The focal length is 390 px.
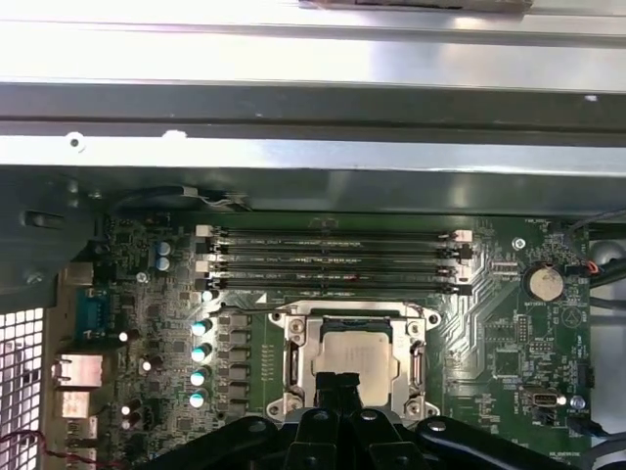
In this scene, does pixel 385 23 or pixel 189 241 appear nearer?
pixel 189 241

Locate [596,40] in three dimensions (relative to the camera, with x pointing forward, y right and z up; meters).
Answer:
(0.268, 0.199, 0.139)

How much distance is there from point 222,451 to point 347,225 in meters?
0.158

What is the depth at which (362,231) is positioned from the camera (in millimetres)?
235

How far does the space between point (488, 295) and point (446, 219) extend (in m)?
0.053

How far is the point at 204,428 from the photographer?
23.1 cm

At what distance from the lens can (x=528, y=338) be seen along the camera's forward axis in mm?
233

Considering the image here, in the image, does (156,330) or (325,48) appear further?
(325,48)

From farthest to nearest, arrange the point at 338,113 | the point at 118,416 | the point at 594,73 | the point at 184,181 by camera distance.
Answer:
the point at 594,73, the point at 118,416, the point at 184,181, the point at 338,113

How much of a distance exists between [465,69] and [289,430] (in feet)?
0.851

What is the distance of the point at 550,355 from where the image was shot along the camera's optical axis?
232 mm

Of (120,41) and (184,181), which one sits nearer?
(184,181)

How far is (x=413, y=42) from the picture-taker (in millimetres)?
269

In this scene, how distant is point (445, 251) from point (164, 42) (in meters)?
0.235

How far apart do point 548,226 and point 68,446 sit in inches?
12.11

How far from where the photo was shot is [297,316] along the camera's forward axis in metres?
0.229

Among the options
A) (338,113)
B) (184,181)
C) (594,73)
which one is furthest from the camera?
(594,73)

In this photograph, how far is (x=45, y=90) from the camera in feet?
0.288

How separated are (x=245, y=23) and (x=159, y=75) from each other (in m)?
0.069

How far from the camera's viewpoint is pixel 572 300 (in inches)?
9.20

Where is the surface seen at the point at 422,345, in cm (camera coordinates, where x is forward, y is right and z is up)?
(22.7, 6.5, -6.2)

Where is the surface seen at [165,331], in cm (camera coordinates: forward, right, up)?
(23.4, -8.8, -5.6)

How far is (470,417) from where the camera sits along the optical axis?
0.231 meters
